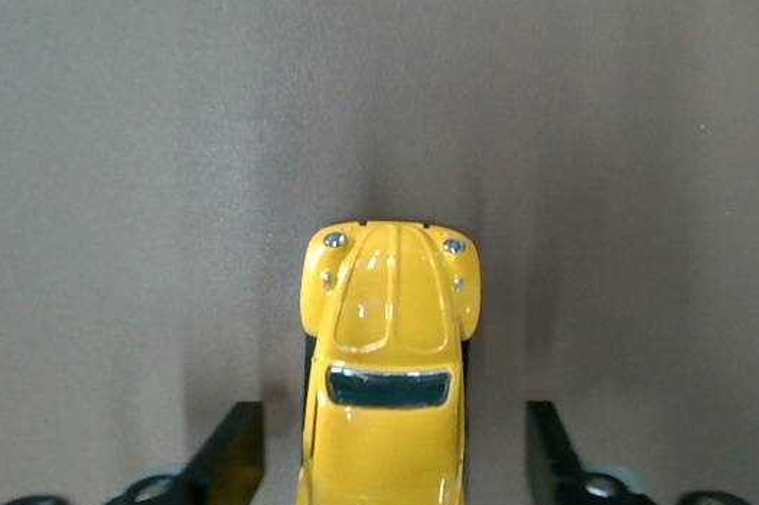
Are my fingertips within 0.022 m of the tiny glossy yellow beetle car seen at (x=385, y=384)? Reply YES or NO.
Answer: NO
